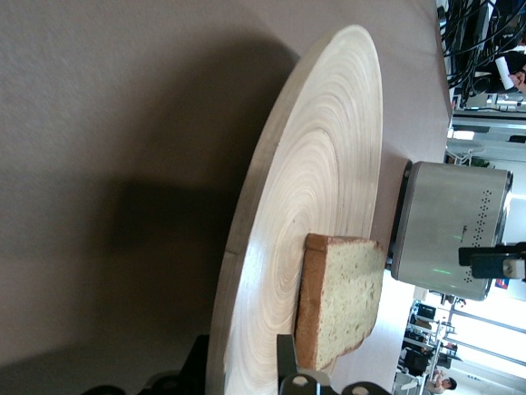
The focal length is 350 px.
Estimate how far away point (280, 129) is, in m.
0.14
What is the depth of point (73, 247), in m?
0.14
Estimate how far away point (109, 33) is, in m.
0.13
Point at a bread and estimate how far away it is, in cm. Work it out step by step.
Location: (341, 281)
Edge pixels: (333, 361), (346, 237)
Apparent size = √((346 - 333)² + (361 - 237)²) = 125 px
Real size ≈ 11.0 cm
Distance = focal length × real size / apparent size = 350 × 11.0 / 125 = 30.8 cm
